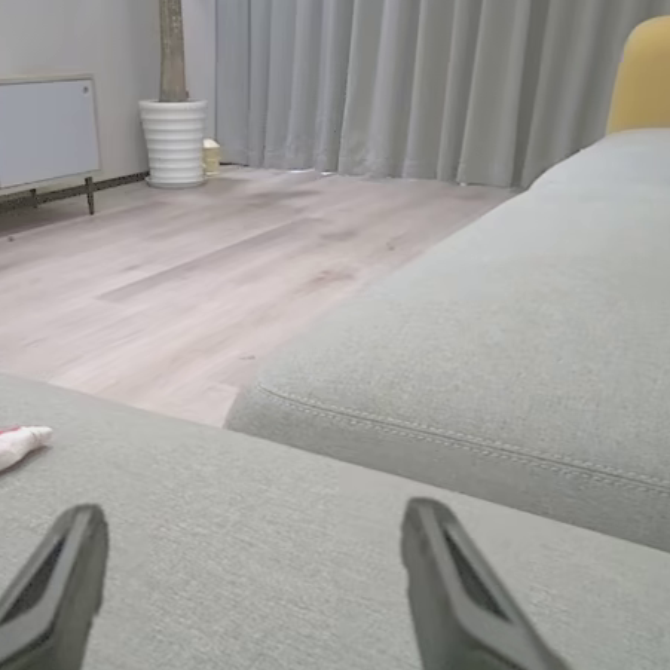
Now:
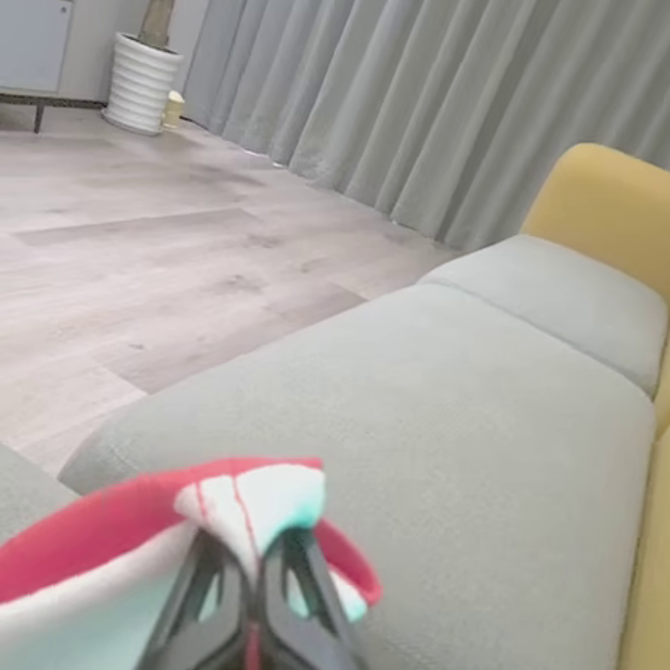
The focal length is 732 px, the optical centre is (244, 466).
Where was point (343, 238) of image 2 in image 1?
[417, 212]
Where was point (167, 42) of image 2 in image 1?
[187, 94]
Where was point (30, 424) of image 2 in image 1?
hidden
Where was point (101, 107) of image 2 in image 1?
[145, 176]
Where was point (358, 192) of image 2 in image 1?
[416, 170]
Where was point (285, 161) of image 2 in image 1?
[333, 167]
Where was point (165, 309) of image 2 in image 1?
[264, 318]
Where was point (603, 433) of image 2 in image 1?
out of view
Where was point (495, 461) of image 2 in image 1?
out of view
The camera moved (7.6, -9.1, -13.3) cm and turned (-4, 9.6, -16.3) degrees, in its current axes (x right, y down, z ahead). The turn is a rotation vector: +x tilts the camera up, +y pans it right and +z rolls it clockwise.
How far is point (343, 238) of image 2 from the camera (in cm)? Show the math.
In image 1: (417, 212)
Lens distortion: small
With the camera's turn undone = (417, 212) rotated by (4, -9.6, 16.3) degrees = (366, 205)
Shift in y = 205 - 238 = -33 px
Pixels from centre = 205 - 466 = -261 px
Depth = (focal length · move down - pixels from centre · move ahead) / shift = (732 · (-9.1) - (-261) · (-13.3)) / (-33) = (-6661.2 - 3471.3) / (-33) = -10132.5 / (-33) = 307.0 cm
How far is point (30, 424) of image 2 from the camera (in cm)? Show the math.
In image 1: hidden, so can't triangulate
Depth ≈ 127.1 cm
